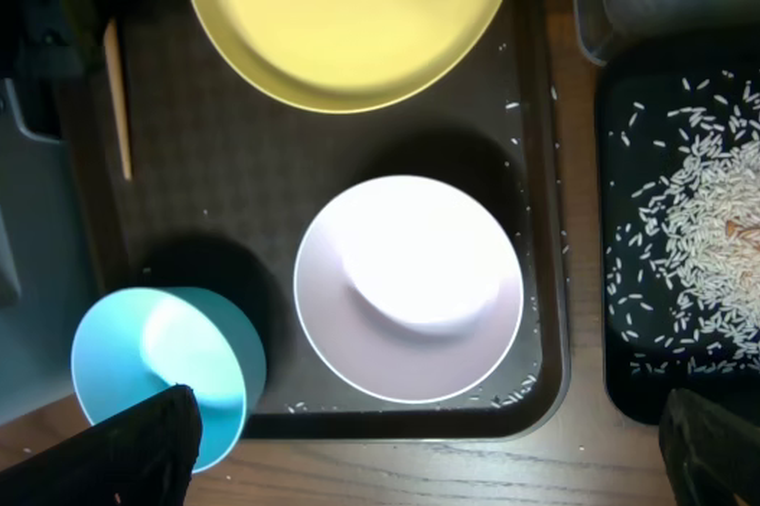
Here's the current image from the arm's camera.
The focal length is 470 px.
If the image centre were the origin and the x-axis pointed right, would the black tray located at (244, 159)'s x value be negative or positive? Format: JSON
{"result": "negative"}
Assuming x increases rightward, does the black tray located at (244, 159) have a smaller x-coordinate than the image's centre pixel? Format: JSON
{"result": "yes"}
